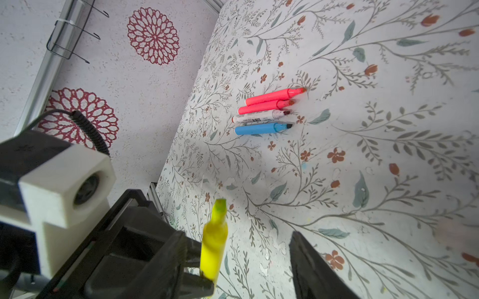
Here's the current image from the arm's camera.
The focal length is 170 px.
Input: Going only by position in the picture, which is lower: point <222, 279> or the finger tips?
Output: point <222, 279>
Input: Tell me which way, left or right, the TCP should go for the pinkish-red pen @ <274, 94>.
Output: right
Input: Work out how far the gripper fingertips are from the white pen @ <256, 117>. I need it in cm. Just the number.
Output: 21.2
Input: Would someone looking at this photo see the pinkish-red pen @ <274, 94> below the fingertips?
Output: no
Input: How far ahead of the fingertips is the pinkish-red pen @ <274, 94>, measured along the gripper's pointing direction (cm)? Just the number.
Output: 20.8
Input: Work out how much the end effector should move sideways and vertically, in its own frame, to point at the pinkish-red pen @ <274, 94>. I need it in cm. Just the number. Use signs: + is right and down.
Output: [6.2, -3.6]
